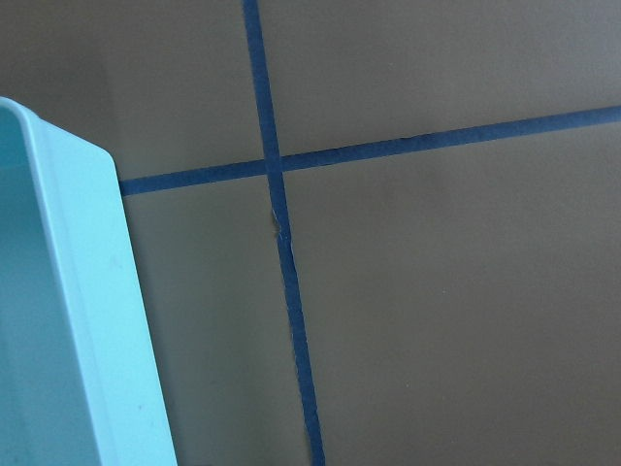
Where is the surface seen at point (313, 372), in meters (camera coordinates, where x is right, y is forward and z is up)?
(0.001, 0.306, -0.096)

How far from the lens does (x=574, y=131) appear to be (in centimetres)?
29.6

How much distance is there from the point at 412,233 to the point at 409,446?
0.147 m

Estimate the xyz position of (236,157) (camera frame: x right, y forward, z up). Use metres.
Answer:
(-0.050, 0.297, 0.049)

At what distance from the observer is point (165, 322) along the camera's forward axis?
304 millimetres

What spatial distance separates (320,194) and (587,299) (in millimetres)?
194

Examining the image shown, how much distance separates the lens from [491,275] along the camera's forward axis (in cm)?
30.2

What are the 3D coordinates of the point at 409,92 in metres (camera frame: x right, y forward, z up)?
(0.064, 0.295, 0.091)

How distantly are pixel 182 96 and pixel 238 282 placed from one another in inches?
5.04

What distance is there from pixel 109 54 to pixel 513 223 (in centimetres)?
29.0

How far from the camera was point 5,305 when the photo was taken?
0.982 feet

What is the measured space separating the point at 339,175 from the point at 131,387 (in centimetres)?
17.9

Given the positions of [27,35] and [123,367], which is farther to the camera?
[27,35]

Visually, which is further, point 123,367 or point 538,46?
point 538,46

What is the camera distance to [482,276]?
0.302 metres

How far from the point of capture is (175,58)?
0.293 metres

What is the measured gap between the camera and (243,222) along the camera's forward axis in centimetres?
30.0

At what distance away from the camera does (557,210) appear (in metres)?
0.299

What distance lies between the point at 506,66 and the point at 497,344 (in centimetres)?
18.5

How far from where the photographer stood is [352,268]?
302 millimetres

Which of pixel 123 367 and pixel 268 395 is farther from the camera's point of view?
pixel 268 395
